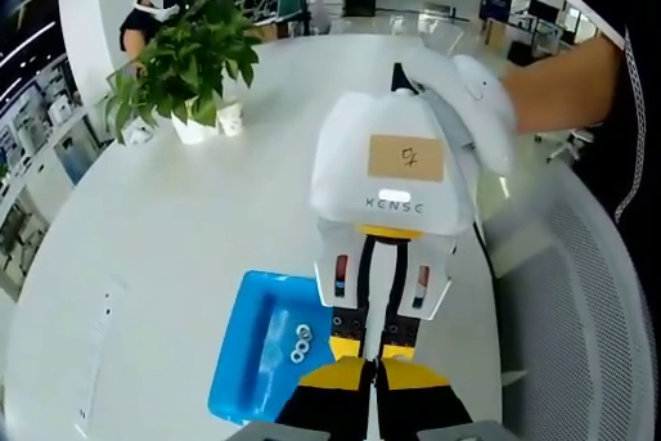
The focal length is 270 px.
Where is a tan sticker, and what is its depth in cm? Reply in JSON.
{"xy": [396, 157], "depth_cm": 8.6}
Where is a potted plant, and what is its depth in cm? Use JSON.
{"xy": [181, 64], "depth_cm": 33.1}
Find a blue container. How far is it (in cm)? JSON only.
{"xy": [256, 377], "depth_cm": 25.6}
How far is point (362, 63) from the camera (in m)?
0.869
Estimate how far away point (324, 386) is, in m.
0.080
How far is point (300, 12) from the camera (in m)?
1.196
